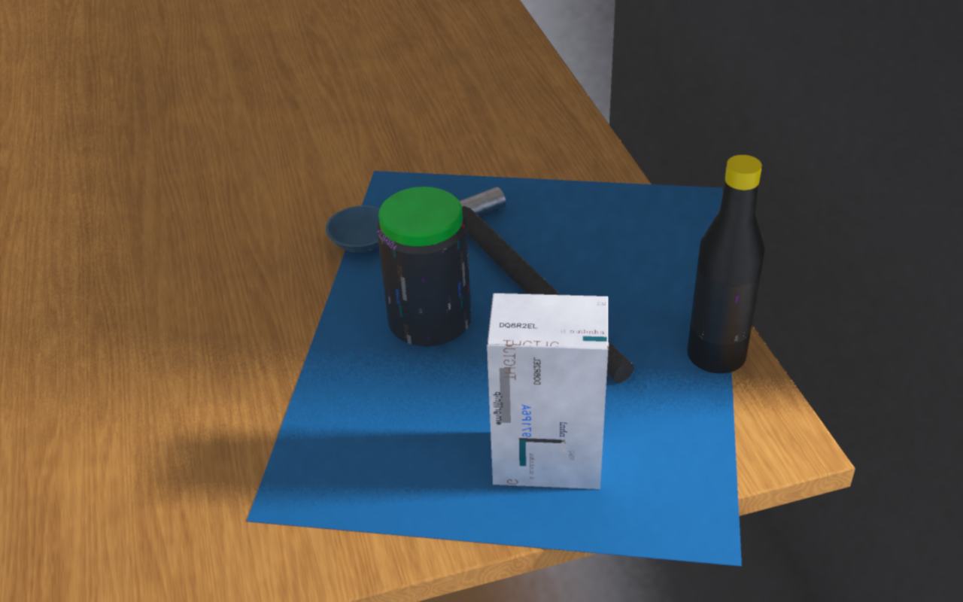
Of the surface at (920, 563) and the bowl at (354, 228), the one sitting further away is the surface at (920, 563).
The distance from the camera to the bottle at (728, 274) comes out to 40.2 inches.
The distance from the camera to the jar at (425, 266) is 42.2 inches.
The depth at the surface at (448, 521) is 38.5 inches.
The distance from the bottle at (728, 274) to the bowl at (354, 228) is 18.6 inches.
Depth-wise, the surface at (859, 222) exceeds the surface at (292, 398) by 14.6 inches.
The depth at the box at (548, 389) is 36.2 inches.
